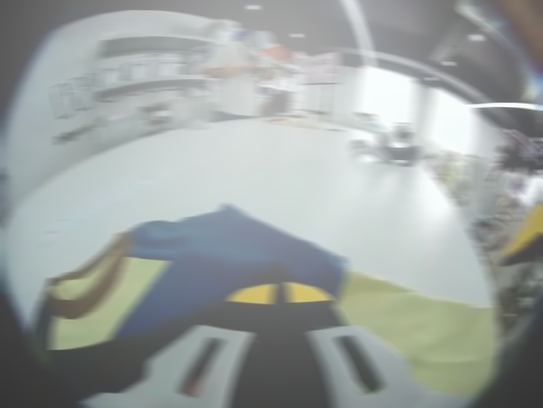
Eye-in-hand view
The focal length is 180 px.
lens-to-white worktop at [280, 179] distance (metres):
0.293
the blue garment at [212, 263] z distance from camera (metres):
0.132
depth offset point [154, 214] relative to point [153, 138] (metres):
-0.418
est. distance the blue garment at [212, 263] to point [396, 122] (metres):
5.657
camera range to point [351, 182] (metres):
0.312
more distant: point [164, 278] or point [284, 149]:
point [284, 149]
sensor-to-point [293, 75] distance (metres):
3.702
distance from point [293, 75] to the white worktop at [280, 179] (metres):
4.692
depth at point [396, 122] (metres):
3.914
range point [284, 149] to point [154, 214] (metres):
0.371
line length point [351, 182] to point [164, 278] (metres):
0.318
